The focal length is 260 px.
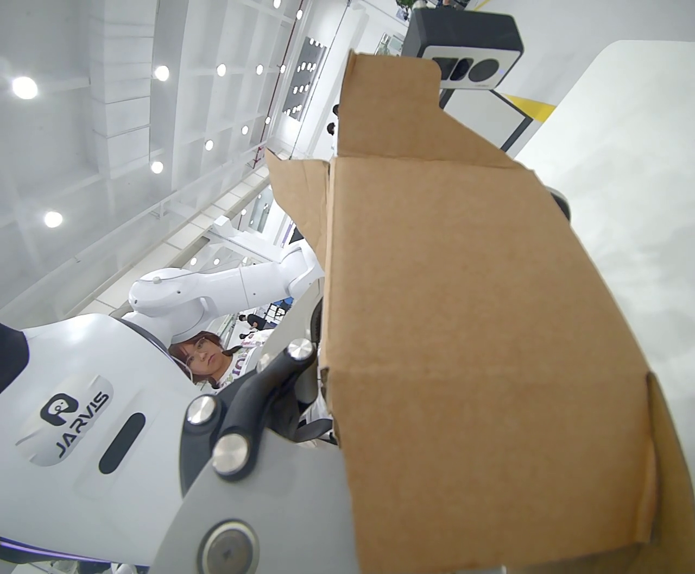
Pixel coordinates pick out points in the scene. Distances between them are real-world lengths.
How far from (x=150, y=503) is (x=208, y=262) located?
566.3cm

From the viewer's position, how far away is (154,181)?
174.49 inches

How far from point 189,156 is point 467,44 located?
19.316 ft

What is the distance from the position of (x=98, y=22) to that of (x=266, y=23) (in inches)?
115.64

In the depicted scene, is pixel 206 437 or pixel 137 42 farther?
pixel 137 42

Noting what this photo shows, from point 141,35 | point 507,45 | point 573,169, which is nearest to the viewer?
point 507,45

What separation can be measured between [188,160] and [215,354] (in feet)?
16.91

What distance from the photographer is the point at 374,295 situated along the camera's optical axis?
6.5 centimetres

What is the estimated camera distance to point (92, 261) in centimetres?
383.6

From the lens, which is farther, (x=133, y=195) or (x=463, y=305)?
(x=133, y=195)

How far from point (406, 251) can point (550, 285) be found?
41mm

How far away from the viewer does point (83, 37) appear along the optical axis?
8.604ft

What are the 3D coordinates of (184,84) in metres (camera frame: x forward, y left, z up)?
(3.955, 2.555, 2.988)

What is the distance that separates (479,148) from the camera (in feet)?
0.34

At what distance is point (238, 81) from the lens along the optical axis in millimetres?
4861

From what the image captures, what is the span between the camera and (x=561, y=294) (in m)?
0.07

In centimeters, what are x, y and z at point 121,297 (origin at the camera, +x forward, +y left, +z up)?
(406.0, 365.7, -43.5)

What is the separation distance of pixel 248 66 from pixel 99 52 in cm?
267.0

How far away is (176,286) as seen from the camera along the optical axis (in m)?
0.47

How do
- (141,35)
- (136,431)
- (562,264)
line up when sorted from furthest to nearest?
(141,35), (136,431), (562,264)

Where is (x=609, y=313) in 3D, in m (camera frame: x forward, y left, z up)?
(0.063, -0.070, -0.011)

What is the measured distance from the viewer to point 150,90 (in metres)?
3.66

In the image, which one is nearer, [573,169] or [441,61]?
[441,61]
